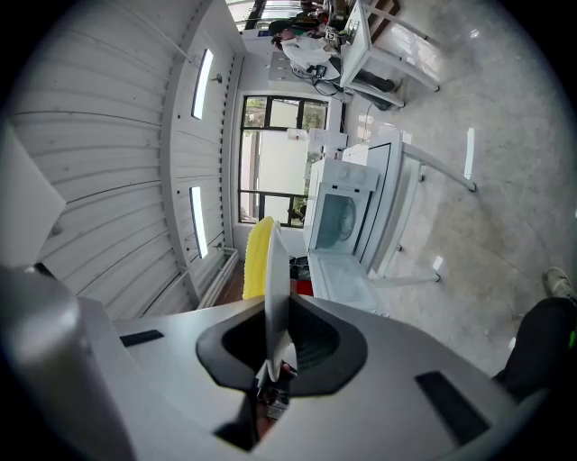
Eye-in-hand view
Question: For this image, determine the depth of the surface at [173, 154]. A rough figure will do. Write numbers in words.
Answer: one hundred thirty-one centimetres

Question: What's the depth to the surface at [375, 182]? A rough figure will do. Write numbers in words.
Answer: fifty centimetres

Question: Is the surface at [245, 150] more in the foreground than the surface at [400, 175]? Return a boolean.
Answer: false

